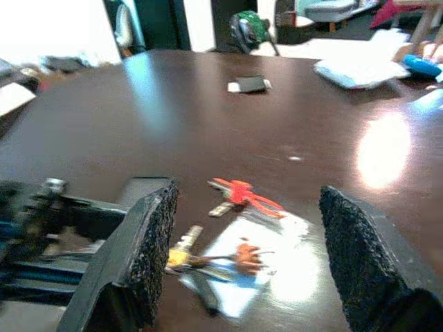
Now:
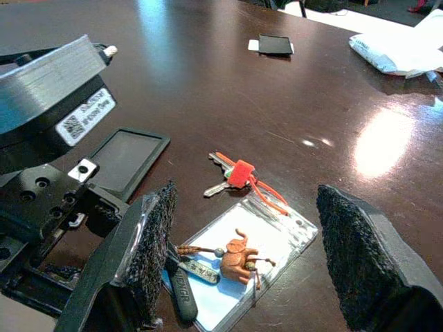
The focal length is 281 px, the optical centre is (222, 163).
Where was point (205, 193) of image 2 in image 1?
[210, 213]
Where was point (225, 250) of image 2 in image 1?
[236, 254]
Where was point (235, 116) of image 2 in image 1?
[227, 147]
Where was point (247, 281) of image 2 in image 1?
[256, 272]
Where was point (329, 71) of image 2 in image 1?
[302, 96]
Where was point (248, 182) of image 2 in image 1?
[246, 198]
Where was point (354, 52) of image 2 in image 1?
[320, 77]
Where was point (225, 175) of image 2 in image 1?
[224, 196]
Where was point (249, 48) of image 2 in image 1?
[229, 90]
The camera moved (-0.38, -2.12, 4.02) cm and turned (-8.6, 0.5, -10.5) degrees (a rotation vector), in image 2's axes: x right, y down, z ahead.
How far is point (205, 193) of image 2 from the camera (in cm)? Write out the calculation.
In image 1: (210, 213)
Lens distortion: small
Corrected for the turn = (210, 213) rotated by (8.6, -0.5, 10.5) degrees = (203, 167)
Disparity in y = 167 − 193 = -26 px
Pixels from centre = 167 − 163 = 4 px
Depth = (focal length × move down − pixels from centre × move ahead) ÷ disparity = (281 × (-2.12) − 4 × 4.02) ÷ (-26) = (-595.72 − 16.08) ÷ (-26) = -611.8 ÷ (-26) = 23.5 cm
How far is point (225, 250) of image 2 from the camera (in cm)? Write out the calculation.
In image 1: (236, 254)
Lens distortion: small
Corrected for the turn = (236, 254) rotated by (8.6, -0.5, 10.5) degrees = (221, 210)
Disparity in y = 210 − 250 = -40 px
Pixels from centre = 210 − 163 = 47 px
Depth = (focal length × move down − pixels from centre × move ahead) ÷ disparity = (281 × (-2.12) − 47 × 4.02) ÷ (-40) = (-595.72 − 188.94) ÷ (-40) = -784.66 ÷ (-40) = 19.6 cm
